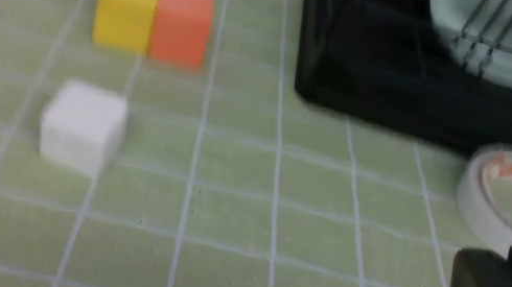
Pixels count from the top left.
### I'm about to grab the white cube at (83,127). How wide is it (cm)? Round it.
4 centimeters

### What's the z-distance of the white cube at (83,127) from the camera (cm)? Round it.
32 centimeters

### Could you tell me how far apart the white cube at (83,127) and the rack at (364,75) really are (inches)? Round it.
8 inches

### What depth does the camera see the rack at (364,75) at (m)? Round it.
0.43 meters

